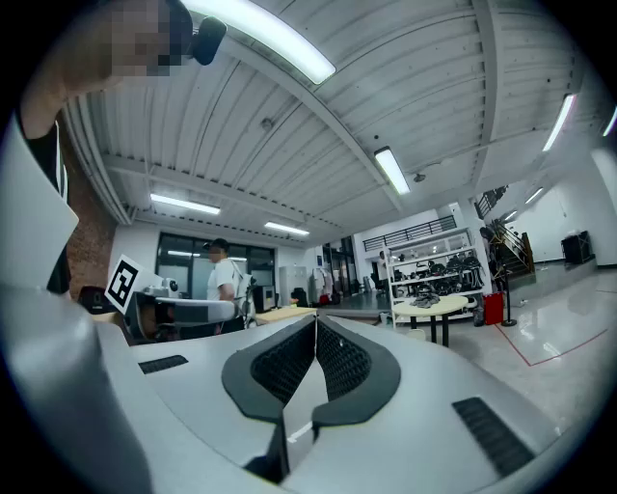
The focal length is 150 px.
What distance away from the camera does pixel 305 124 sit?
1.34 m

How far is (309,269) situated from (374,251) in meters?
4.34

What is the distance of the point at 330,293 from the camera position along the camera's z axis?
19.287 feet

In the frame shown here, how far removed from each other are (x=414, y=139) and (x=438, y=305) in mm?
2182

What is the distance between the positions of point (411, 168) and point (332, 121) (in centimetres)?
173.6

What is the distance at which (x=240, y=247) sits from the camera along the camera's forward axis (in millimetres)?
4436

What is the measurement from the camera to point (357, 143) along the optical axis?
4.727 feet

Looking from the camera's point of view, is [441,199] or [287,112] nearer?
[287,112]

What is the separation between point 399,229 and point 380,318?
6144 mm

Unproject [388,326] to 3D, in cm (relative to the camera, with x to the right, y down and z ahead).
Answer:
(173.4, 188.4, 293.3)

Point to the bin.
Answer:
[416,334]

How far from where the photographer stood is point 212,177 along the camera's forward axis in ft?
6.23

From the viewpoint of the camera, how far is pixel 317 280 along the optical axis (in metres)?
5.63

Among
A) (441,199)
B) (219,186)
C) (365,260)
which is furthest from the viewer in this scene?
(365,260)

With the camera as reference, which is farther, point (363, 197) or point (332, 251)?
point (332, 251)

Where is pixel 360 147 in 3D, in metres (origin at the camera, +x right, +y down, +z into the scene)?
(0.549, -1.176, 1.491)

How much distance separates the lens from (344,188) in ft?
8.56

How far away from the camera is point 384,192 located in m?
2.77
